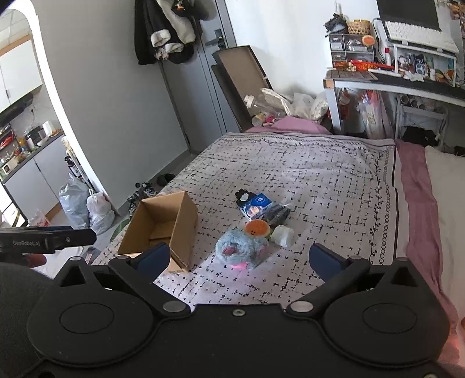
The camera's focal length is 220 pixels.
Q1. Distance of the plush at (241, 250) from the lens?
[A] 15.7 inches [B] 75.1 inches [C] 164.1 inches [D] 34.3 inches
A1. A

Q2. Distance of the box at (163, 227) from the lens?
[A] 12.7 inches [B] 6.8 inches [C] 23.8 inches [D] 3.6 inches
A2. C

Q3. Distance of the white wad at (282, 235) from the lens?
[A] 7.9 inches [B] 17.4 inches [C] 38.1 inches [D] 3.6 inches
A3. B

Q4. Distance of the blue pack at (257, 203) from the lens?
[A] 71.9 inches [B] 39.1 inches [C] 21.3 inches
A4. C

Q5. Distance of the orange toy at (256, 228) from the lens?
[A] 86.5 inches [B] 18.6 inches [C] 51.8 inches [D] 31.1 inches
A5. B

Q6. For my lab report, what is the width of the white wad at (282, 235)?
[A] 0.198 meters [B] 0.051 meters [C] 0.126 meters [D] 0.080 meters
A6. B

